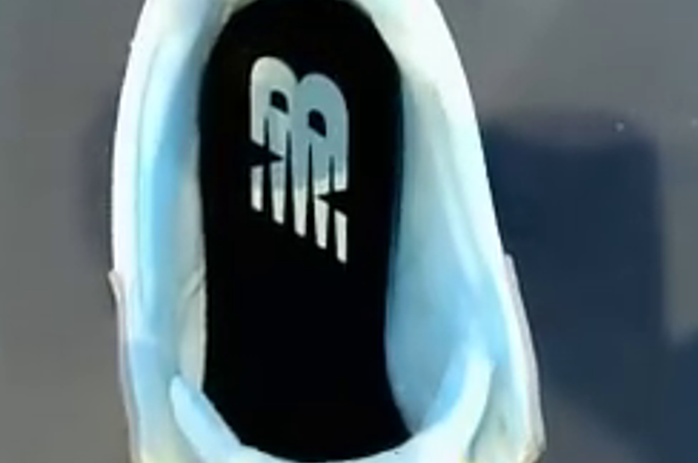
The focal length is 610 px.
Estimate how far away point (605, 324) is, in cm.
22.3
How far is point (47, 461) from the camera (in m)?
0.23
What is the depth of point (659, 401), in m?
0.23
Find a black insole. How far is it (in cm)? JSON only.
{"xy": [301, 78], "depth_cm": 16.8}
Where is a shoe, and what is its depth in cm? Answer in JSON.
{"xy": [327, 350], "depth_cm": 17.9}
